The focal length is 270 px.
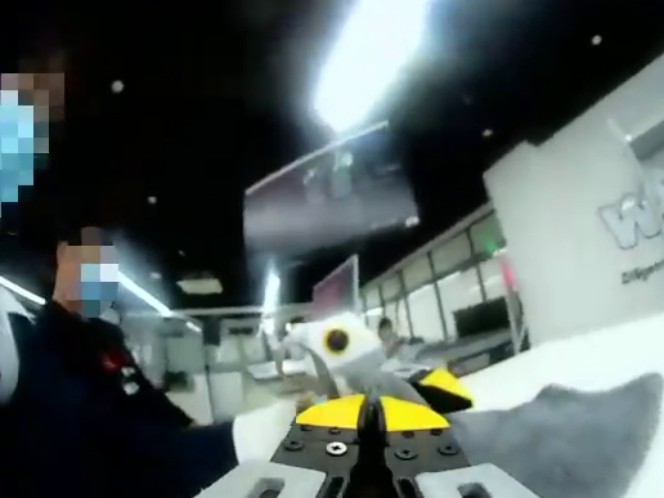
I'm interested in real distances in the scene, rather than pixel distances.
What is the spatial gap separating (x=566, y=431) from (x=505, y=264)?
8.969 ft

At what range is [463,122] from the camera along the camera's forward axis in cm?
232.0

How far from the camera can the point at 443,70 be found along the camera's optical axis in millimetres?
1793

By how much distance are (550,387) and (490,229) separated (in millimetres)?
3799

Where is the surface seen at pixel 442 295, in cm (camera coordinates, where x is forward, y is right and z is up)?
(435.9, 187.5, -78.1)

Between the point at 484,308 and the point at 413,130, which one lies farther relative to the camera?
the point at 484,308

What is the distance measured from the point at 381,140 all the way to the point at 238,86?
1521 millimetres

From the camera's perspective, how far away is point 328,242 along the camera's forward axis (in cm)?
76.9

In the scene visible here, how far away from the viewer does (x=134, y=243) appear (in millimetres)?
3075

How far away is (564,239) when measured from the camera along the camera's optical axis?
6.287 ft

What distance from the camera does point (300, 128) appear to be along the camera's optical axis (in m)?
2.159

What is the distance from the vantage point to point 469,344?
2.131 metres

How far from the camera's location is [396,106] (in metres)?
2.178

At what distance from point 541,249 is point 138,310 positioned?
6.075 metres

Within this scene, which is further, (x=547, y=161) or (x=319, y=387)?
(x=547, y=161)

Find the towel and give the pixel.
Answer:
(566, 448)

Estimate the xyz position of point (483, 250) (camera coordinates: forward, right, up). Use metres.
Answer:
(3.559, 2.193, 0.014)
